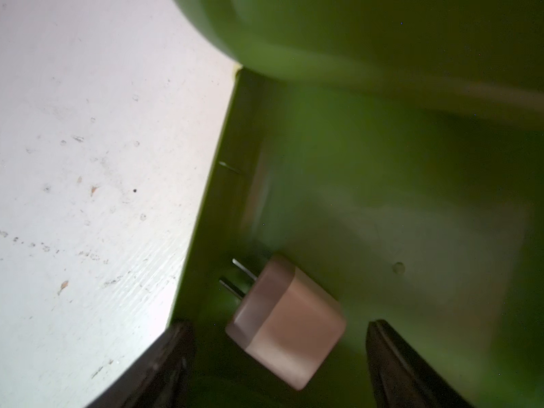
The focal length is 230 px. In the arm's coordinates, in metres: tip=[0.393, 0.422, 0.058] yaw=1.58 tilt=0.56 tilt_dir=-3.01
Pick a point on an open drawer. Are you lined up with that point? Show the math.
Open drawer: at (410, 218)
Spot straight below the gripper: (289, 324)
Gap right in the image ≈ 0.065 m
Gap up in the image ≈ 0.047 m
Image right, in the arm's axes = (cos(yaw), sin(yaw)) = (cos(1.58), sin(1.58)) = (-0.009, 1.000)
Image up, in the arm's axes = (-sin(yaw), cos(yaw)) = (-1.000, -0.009)
Move = gap right × image right + gap up × image up = 0.065 × (-0.009, 1.000) + 0.047 × (-1.000, -0.009) = (-0.048, 0.065) m
New position = tip + move = (0.393, 0.422) + (-0.048, 0.065) = (0.345, 0.487) m
Length of the move = √((-0.048)² + 0.065²) = 0.081 m
Lined up (within 0.02 m)? 0.081 ≥ 0.02, so no
